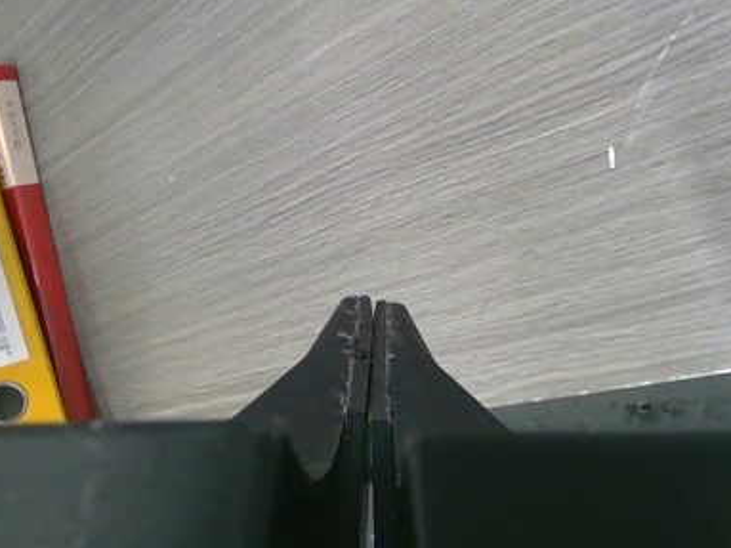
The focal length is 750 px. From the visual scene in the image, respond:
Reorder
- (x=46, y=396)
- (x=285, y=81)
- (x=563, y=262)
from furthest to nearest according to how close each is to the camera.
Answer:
1. (x=46, y=396)
2. (x=285, y=81)
3. (x=563, y=262)

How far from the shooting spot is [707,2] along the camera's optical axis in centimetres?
27.2

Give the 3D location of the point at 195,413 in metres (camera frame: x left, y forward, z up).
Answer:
(0.113, 0.509, -0.093)

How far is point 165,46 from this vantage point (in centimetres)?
45.9

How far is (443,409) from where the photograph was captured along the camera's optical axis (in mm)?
90

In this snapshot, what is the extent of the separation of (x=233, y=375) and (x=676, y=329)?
0.900ft

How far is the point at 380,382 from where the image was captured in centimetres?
10.0

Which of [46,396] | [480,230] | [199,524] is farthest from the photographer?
[46,396]

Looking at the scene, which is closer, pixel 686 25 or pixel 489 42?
pixel 686 25

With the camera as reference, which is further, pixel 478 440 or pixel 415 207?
pixel 415 207

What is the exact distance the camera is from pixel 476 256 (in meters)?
0.354

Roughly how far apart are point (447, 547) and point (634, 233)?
292 mm

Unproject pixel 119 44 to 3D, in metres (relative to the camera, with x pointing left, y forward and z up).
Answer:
(0.162, 0.485, 0.150)

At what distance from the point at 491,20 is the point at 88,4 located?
30.5 cm

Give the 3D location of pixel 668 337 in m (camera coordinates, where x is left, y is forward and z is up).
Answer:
(-0.126, 0.307, -0.026)

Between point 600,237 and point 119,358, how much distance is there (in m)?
0.371

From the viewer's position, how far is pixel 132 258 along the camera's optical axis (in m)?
0.517

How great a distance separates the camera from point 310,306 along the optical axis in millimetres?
426

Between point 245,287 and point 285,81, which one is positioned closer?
point 285,81

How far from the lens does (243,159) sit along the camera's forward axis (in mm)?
435

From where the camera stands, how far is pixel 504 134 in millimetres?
333

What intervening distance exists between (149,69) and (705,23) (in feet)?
1.095

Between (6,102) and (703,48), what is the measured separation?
0.489 metres
